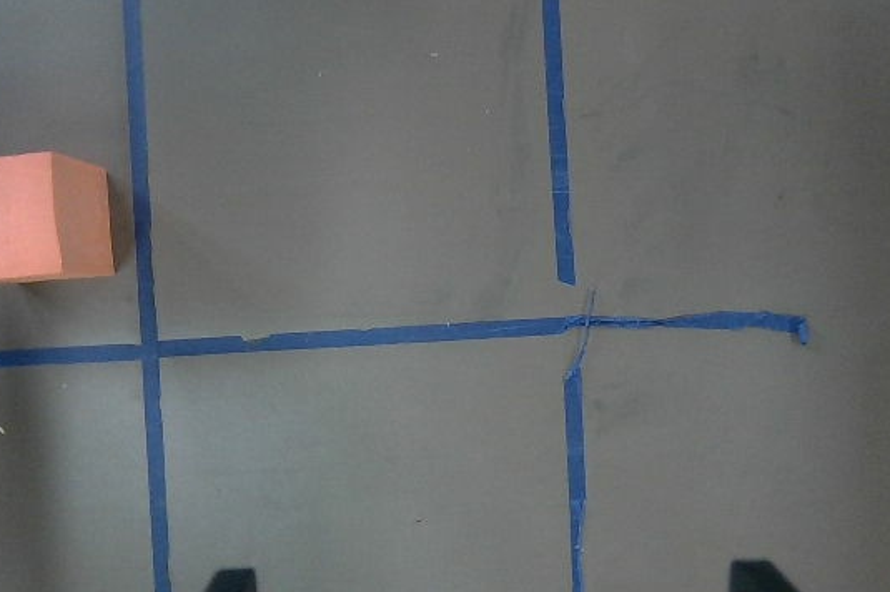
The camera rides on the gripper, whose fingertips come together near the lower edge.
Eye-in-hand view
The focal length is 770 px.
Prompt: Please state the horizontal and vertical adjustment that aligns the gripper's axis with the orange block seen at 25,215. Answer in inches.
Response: Shift 8.6in to the left and 3.1in up.

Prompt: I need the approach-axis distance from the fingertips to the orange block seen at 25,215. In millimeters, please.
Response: Roughly 237mm ahead of the tips.

